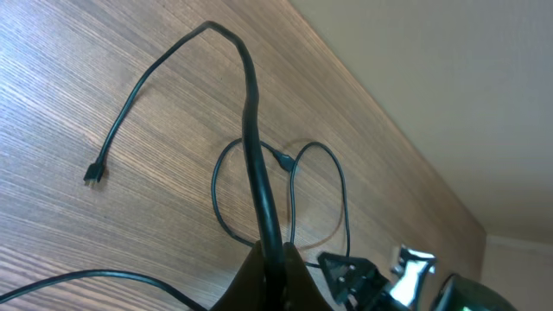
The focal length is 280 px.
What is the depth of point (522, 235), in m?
0.856
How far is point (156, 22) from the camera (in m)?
0.363
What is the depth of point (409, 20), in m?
0.437
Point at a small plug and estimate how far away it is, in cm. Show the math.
Pixel: (95, 172)
Edges: (89, 184), (98, 163)
Apparent span = sqrt((98 - 89)**2 + (184 - 163)**2) = 23 px
True span ~ 2.6 cm
Depth = focal length * true span / apparent span = 280 * 2.6 / 23 = 31.7 cm
